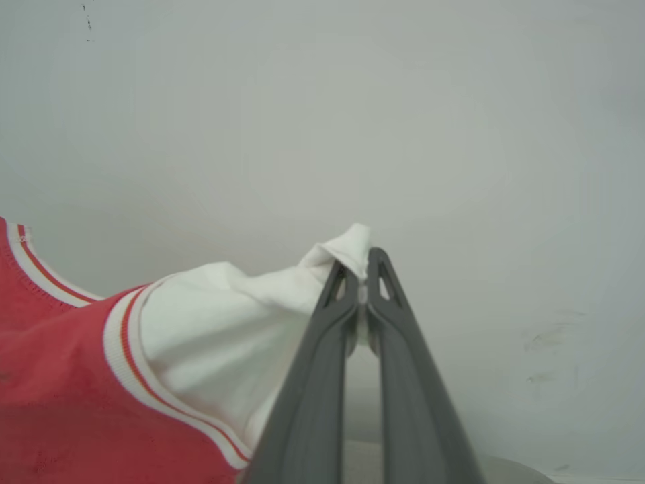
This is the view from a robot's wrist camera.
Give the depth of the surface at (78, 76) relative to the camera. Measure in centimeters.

42.4 cm

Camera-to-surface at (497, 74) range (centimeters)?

34.6 cm

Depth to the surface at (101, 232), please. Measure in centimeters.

52.3 cm

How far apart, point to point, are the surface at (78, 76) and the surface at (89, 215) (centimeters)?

19.2 cm

